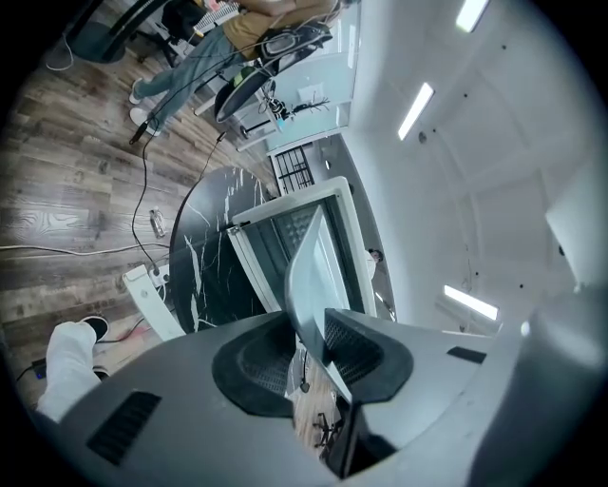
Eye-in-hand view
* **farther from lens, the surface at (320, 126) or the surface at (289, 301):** The surface at (320, 126).
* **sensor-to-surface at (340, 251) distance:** 1.0 feet.
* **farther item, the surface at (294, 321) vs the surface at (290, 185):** The surface at (290, 185).
